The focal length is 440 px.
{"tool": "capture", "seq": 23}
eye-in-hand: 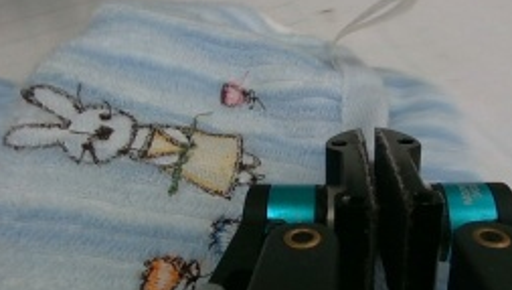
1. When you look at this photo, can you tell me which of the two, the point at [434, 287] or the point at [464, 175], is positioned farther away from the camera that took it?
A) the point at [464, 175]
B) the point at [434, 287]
A
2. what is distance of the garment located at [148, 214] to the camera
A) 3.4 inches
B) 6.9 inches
B
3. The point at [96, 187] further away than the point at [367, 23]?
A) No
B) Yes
A
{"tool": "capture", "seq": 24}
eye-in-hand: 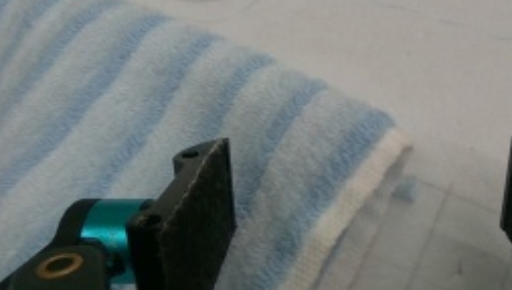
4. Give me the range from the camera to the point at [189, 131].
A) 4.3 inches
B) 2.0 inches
A
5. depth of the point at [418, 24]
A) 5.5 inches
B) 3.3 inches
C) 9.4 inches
A
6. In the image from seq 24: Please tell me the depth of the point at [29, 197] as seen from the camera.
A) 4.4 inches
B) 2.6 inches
A
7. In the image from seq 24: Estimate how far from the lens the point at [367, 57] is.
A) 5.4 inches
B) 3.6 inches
A
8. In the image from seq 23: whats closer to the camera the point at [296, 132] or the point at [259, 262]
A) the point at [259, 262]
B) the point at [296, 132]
A
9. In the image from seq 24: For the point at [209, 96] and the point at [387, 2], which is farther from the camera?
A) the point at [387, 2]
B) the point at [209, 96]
A
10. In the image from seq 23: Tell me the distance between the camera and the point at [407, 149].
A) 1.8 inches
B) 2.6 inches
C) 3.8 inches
C
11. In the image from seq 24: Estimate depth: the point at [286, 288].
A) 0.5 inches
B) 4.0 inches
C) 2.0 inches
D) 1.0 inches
B
